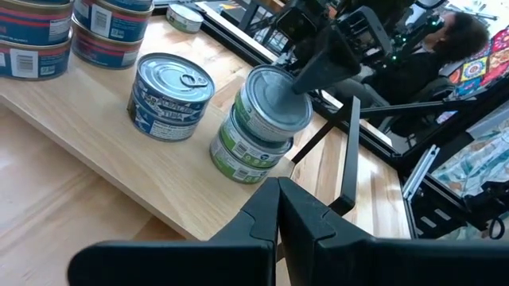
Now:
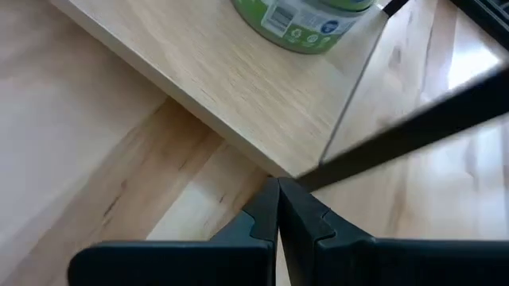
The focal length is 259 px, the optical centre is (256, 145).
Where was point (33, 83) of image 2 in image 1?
[82, 221]
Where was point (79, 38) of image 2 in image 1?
[105, 192]
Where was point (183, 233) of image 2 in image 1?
out of view
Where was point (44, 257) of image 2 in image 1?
out of view
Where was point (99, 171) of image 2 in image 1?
hidden
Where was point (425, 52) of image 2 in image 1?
[320, 169]
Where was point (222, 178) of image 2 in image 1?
hidden
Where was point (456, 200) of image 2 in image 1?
hidden
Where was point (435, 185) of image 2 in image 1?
hidden
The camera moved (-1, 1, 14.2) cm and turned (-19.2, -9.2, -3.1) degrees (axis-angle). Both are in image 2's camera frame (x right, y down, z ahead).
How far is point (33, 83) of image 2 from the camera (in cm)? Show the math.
Same point in image 1: (82, 221)
Lens distortion: small
Without the rotation = (82, 221) rotated by (19.2, 9.2, 3.1) degrees = (140, 122)
Parallax in x = 140 − 33 = 107 px
Pixels from centre = 140 − 256 = -116 px
Depth = (focal length × move right − pixels from centre × move ahead) ÷ parallax = (259 × (-1) − (-116) × 14.2) ÷ 107 = (-259 − (-1647.2)) ÷ 107 = 1388.2 ÷ 107 = 13.0 cm
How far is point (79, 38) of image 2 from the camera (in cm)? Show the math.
Same point in image 1: (105, 192)
Lens distortion: small
Without the rotation = (105, 192) rotated by (19.2, 9.2, 3.1) degrees = (157, 97)
Parallax in x = 157 − 79 = 78 px
Pixels from centre = 157 − 256 = -99 px
Depth = (focal length × move right − pixels from centre × move ahead) ÷ parallax = (259 × (-1) − (-99) × 14.2) ÷ 78 = (-259 − (-1405.8)) ÷ 78 = 1146.8 ÷ 78 = 14.7 cm
